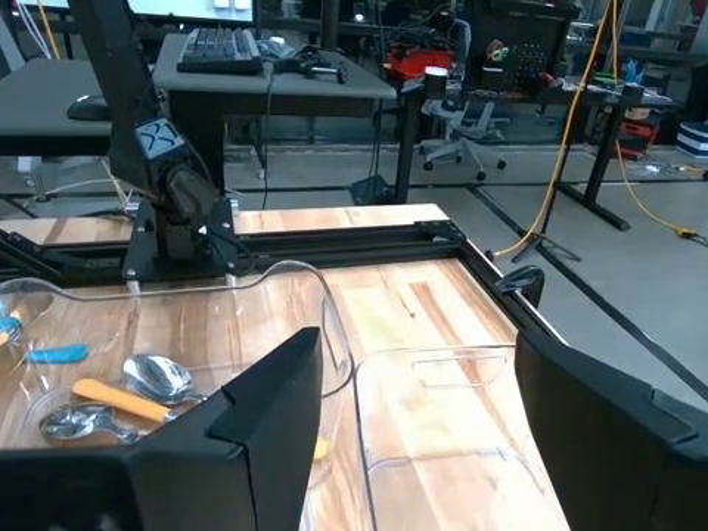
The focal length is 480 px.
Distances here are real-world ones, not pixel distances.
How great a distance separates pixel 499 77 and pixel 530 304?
5.830 ft

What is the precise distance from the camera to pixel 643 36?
4.048 meters

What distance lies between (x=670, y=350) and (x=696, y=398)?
0.882ft

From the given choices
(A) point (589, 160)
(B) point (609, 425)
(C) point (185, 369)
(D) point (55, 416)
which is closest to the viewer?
(B) point (609, 425)

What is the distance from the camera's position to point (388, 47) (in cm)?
251.8

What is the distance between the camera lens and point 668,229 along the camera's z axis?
2.852 m

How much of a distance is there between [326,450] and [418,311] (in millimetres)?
217

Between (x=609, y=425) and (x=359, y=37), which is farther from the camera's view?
(x=359, y=37)

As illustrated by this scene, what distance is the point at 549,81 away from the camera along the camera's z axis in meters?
2.117

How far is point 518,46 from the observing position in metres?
2.017

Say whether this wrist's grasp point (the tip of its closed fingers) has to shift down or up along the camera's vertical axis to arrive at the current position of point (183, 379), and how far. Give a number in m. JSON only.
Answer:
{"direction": "down", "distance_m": 0.082}

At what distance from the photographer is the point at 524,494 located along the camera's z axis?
14.11 inches

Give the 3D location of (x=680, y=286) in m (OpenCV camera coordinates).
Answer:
(1.646, 0.108, 2.272)

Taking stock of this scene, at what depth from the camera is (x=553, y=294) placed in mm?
2146

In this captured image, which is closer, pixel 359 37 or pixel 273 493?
pixel 273 493

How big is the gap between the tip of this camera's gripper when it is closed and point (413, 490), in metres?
0.294

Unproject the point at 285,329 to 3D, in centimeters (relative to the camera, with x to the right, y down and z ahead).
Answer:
(-7.2, 6.8, 51.3)

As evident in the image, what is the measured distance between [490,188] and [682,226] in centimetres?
124.7

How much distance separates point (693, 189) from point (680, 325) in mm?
2135

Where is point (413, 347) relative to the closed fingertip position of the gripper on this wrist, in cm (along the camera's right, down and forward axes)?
(4.6, 6.8, 39.2)

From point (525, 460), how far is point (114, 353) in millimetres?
386

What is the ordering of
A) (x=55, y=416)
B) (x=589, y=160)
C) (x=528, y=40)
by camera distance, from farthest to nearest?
1. (x=589, y=160)
2. (x=528, y=40)
3. (x=55, y=416)

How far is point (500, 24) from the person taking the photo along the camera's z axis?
1956 millimetres

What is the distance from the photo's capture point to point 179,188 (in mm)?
508

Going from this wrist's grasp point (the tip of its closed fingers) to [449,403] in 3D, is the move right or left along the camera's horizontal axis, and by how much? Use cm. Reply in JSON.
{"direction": "right", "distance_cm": 7.0}

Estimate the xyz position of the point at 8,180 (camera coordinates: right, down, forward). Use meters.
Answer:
(-1.693, -0.417, 2.437)

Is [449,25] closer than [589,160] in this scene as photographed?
Yes
